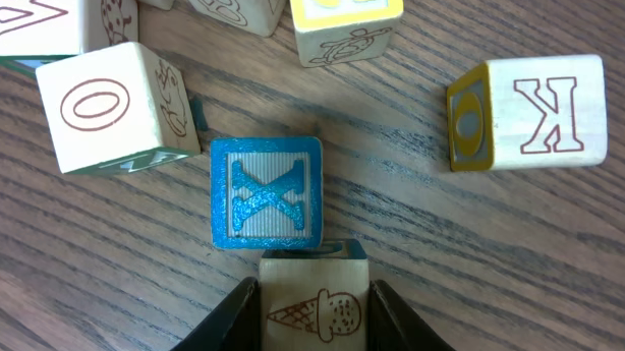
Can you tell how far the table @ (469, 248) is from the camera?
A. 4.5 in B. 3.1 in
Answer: A
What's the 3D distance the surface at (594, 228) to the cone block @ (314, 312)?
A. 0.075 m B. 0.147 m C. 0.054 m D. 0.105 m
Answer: D
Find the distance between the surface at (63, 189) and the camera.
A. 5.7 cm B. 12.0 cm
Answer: B
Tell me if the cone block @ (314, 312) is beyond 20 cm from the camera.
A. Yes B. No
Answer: B
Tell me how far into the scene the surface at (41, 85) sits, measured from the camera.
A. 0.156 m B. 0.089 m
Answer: B
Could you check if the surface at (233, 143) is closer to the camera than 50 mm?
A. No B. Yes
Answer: A
